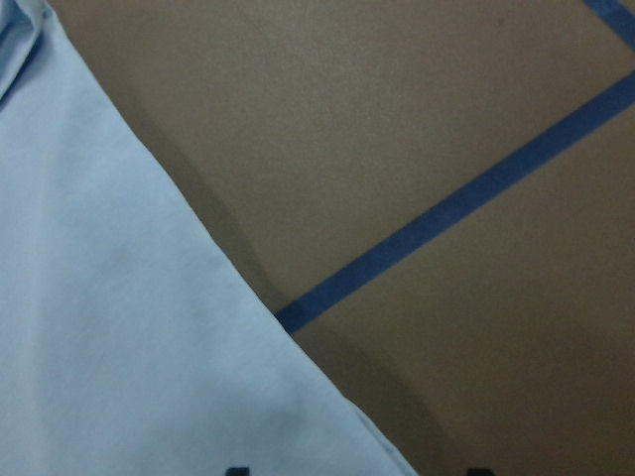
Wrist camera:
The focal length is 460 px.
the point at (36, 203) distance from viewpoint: 201 mm
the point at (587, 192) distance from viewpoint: 165 mm
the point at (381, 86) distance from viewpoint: 187 mm
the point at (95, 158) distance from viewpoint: 201 mm
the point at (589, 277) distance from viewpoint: 159 mm
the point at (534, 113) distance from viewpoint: 174 mm
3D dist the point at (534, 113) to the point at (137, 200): 162 mm
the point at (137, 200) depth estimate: 193 mm
